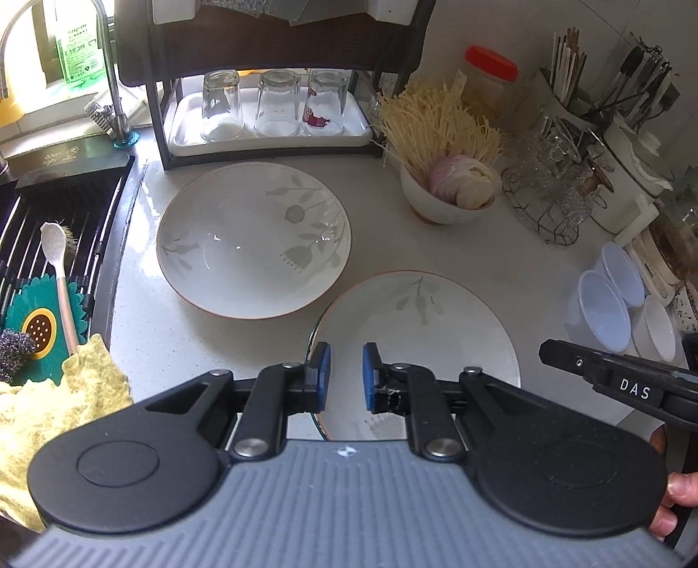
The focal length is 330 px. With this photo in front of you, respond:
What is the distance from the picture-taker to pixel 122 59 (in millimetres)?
278

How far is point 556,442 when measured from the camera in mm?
53

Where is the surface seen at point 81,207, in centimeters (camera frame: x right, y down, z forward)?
(-41.5, -10.4, 37.3)

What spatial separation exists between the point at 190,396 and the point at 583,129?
71.7 centimetres

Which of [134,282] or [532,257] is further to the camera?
[532,257]

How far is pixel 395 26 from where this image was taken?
1.034 feet

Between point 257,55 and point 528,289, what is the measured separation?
0.458 meters

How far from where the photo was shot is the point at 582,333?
321 mm

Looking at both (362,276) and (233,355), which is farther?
(362,276)

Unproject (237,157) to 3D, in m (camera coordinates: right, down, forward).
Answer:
(-0.140, -0.147, 0.379)

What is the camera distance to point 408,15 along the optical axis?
26.8 centimetres

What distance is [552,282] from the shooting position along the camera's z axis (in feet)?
1.286

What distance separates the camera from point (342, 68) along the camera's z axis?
1.248 ft

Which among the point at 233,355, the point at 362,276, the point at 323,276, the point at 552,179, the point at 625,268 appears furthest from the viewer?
the point at 625,268

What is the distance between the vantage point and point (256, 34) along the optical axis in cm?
31.0

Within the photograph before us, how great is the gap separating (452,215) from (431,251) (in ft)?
0.178

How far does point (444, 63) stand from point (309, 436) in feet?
1.906

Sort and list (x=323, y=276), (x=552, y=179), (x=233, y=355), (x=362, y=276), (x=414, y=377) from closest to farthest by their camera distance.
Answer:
(x=414, y=377), (x=233, y=355), (x=323, y=276), (x=362, y=276), (x=552, y=179)

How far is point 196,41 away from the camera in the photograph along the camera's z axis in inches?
11.44

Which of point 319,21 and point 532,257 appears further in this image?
point 532,257

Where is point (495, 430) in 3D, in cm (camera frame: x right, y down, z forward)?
(3.3, 3.5, 6.2)

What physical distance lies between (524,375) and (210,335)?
321mm

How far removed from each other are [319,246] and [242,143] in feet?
0.587
